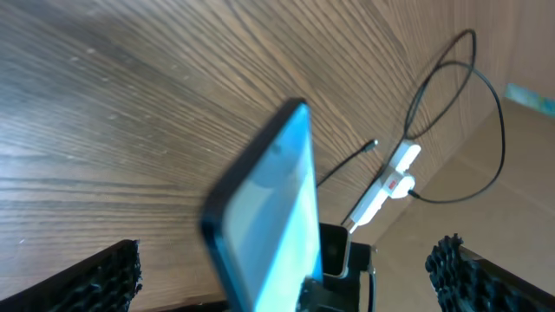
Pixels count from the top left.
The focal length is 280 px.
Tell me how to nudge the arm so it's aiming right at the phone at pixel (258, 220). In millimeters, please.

Left by 5 mm, up by 16 mm

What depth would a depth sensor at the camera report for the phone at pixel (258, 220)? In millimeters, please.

88 mm

